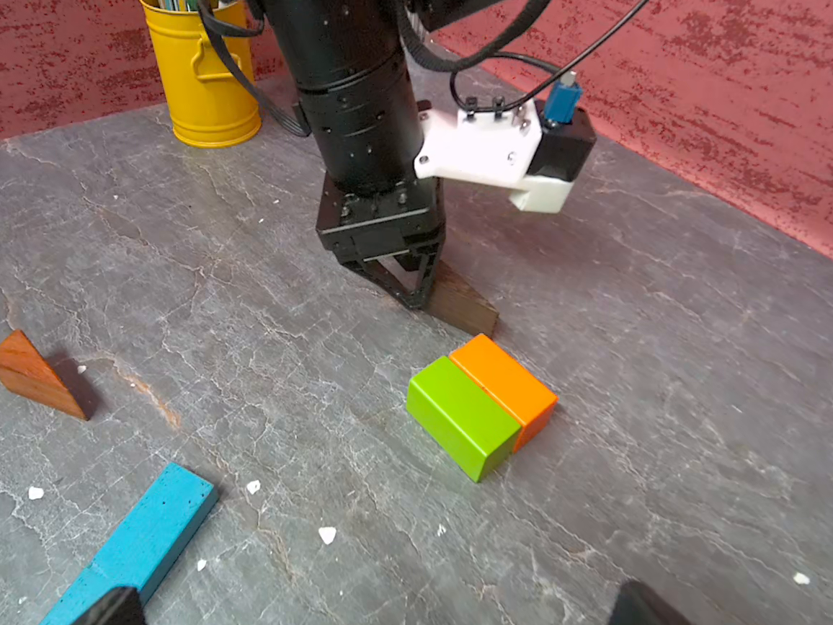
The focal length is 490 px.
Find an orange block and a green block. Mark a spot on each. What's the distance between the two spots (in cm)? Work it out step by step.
Orange block: pixel (505, 380), depth ≈ 28.3 cm
Green block: pixel (457, 413), depth ≈ 26.8 cm
Gap in the image plane ≈ 3.4 cm
Depth gap = 28.3 - 26.8 = 1.5 cm
Straight-line distance = √(gap in the image plane² + depth gap²) = √(3.4² + 1.5²) = 3.7 cm
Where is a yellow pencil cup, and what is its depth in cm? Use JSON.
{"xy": [212, 109], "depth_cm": 47.4}
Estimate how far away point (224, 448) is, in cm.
28.2
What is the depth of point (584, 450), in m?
0.289
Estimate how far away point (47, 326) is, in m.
0.338
